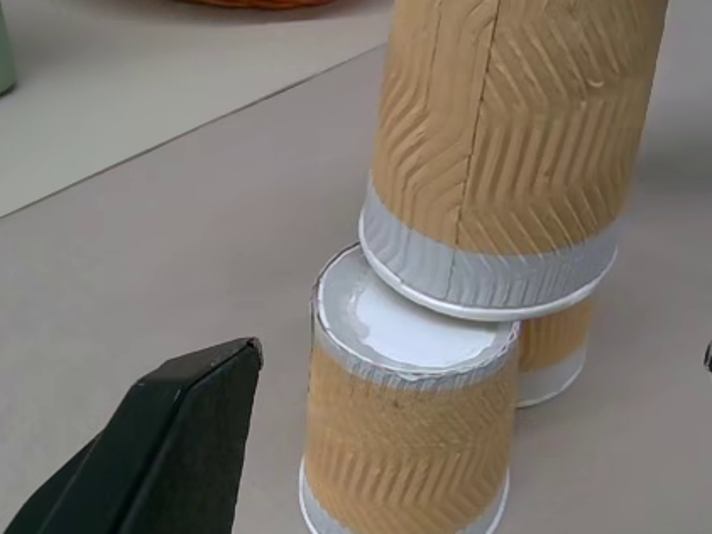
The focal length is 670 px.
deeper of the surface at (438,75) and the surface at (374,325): the surface at (374,325)
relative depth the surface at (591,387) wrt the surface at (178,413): 16.3 cm
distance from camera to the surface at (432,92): 13.5 cm
